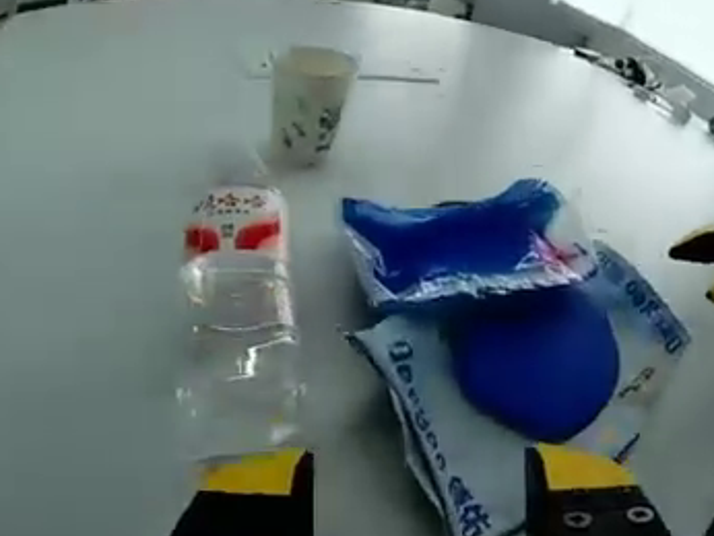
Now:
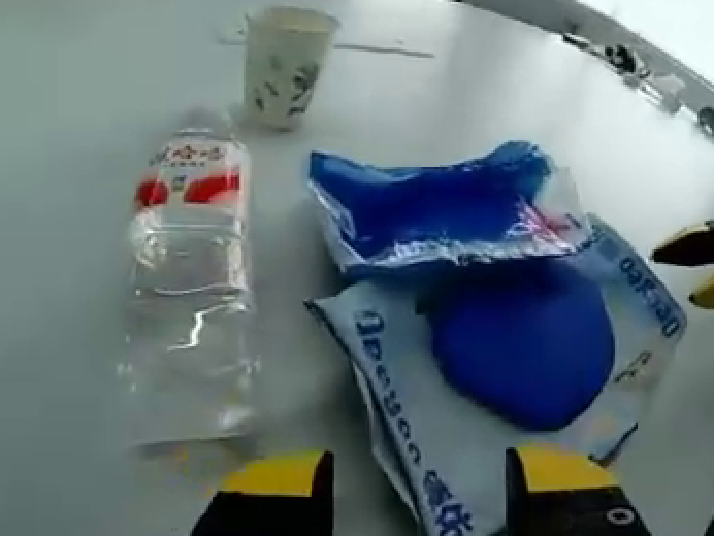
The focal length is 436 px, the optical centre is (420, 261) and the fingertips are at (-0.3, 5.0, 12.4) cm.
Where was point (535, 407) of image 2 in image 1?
[545, 420]
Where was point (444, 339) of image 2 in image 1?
[465, 362]
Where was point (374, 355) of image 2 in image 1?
[406, 379]
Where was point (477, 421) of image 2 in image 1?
[494, 434]
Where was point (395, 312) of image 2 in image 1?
[421, 340]
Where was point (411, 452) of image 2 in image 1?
[438, 460]
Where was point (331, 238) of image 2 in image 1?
[364, 276]
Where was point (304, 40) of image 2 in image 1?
[328, 83]
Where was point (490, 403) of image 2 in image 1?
[505, 418]
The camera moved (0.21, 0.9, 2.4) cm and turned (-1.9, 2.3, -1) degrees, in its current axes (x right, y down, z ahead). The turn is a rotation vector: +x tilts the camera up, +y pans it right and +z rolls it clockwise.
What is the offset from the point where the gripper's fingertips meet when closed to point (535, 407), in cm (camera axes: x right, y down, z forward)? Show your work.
Same point in image 1: (545, 420)
Lens distortion: too large to triangulate
Depth ≈ 17.2 cm
Right of the camera ≈ 4.9 cm
Down from the camera ≈ 6.1 cm
Offset = (right, down, depth) - fingertips = (4.9, 6.1, 17.2) - (-0.3, 5.0, 12.4) = (5.2, 1.1, 4.8) cm
Between the fingers? no
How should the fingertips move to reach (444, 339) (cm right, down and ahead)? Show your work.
Same point in image 1: (465, 362)
Lens distortion: small
With the camera's turn undone = (465, 362) rotated by (1.9, -2.3, 1) degrees = (445, 347)
Shift in y = 347 - 339 = 8 px, too small to triangulate
Depth ≈ 17.5 cm
Right of the camera = (x - centre x) · depth / focal length = (444 - 420) · 17.5 / 436 = 1.0 cm
Down from the camera = (y - centre y) · depth / focal length = (339 - 261) · 17.5 / 436 = 3.1 cm
Offset = (right, down, depth) - fingertips = (1.0, 3.1, 17.5) - (-0.3, 5.0, 12.4) = (1.3, -1.9, 5.1) cm
Between the fingers? no
